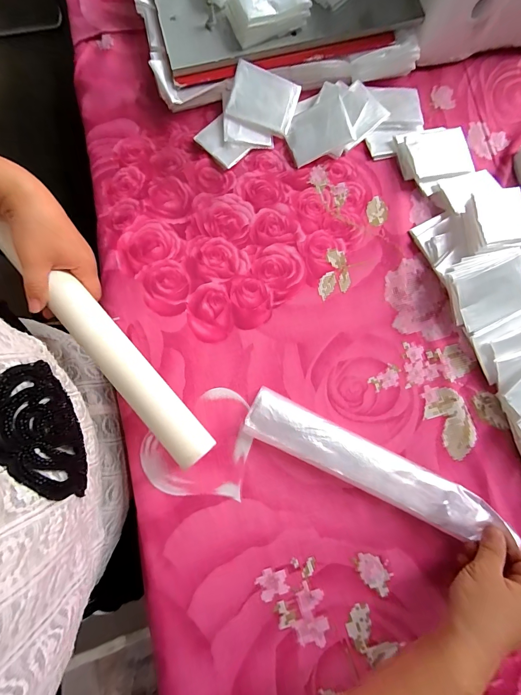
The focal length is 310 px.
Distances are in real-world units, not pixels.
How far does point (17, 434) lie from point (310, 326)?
0.293 m

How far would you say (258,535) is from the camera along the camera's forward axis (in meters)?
0.330

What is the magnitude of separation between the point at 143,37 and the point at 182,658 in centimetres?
78.5

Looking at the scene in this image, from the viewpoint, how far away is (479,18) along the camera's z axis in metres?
0.404

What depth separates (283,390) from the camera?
1.183 ft

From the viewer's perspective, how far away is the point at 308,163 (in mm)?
418

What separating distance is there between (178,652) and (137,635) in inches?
16.97

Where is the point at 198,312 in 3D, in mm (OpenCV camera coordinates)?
(-75, -42, 377)

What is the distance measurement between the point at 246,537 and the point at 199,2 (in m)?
0.678

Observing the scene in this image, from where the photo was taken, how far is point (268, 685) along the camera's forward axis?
299 millimetres

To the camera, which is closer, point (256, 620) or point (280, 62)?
point (256, 620)

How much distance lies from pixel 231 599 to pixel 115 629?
490mm

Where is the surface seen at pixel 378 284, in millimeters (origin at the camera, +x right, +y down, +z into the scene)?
(148, -79, 391)

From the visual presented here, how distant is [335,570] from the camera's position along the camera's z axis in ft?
1.075

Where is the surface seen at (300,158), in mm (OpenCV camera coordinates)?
(53, -251, 414)

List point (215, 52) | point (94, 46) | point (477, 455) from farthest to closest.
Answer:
point (94, 46), point (215, 52), point (477, 455)

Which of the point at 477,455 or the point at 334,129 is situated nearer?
the point at 477,455

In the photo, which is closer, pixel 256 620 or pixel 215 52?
pixel 256 620

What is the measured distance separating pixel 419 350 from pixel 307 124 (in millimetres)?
325

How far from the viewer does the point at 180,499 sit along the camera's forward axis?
0.335 metres

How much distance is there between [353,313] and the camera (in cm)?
38.4

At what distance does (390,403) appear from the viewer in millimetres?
362

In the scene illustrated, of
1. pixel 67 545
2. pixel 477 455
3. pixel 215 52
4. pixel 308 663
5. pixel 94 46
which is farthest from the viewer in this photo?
pixel 94 46
